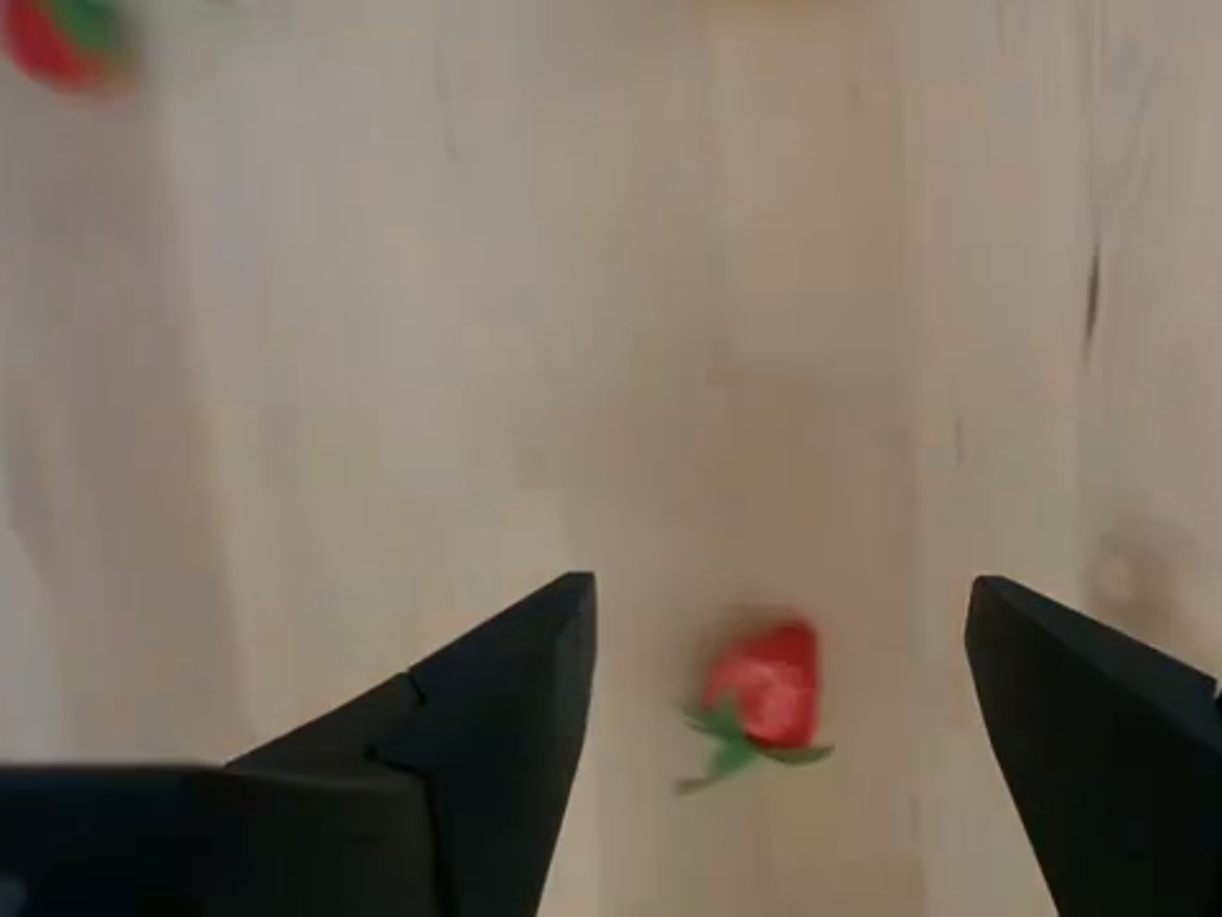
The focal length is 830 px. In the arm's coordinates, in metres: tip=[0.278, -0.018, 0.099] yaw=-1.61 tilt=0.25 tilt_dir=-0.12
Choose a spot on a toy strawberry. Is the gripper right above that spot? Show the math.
Toy strawberry: pixel (759, 689)
Where the gripper would land: (745, 502)
Gap right in the picture ≈ 0.003 m
Gap up in the picture ≈ -0.042 m
Picture right, in the arm's axes = (cos(yaw), sin(yaw)) = (cos(-1.61), sin(-1.61)) = (-0.039, -0.999)
Picture up, in the arm's axes = (-sin(yaw), cos(yaw)) = (0.999, -0.039)
Move = gap right · picture right + gap up · picture up = 0.003 · (-0.039, -0.999) + (-0.042) · (0.999, -0.039) = (-0.042, -0.001) m
Target = tip + move = (0.278, -0.018) + (-0.042, -0.001) = (0.236, -0.019) m
Distance to move = √((-0.042)² + (-0.001)²) = 0.042 m
Lined up (within 0.02 m)? 0.042 ≥ 0.02, so no
